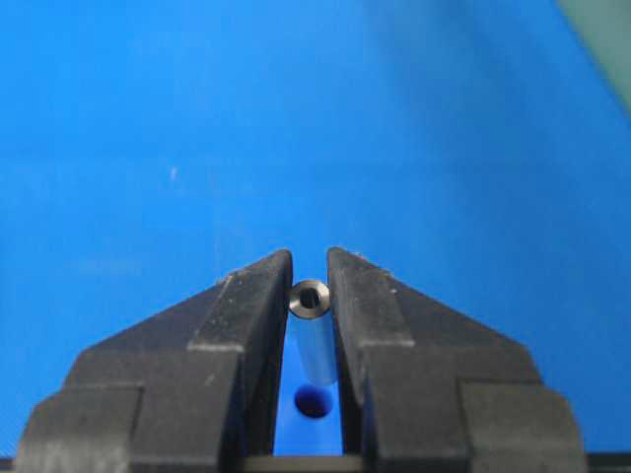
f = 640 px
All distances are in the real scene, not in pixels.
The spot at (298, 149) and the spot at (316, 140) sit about 1 cm from each other.
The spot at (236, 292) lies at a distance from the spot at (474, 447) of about 6 cm.
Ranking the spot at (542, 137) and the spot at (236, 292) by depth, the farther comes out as the spot at (542, 137).
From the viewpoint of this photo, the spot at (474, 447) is 7 cm away.
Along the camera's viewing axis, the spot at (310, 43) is 34 cm out.
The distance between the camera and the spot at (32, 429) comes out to 7 cm.
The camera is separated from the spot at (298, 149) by 30 cm.
